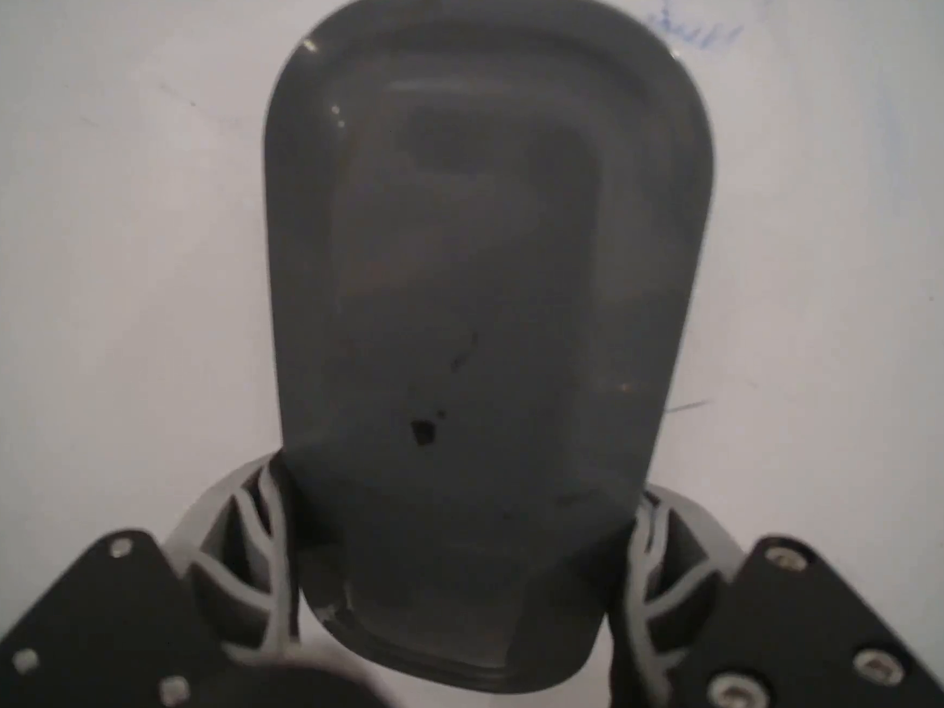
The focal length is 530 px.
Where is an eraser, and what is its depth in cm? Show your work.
Position in the image: (479, 309)
Opposite edges: (270, 292), (673, 373)
Size in pixels = sqrt((673 - 270)^2 + (373 - 292)^2) = 411 px
True size ≈ 6.3 cm
Distance from the camera = focal length * true size / size in pixels = 530 * 6.3 / 411 = 8.1 cm
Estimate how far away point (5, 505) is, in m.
0.172
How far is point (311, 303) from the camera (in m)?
0.082
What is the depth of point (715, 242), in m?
0.081
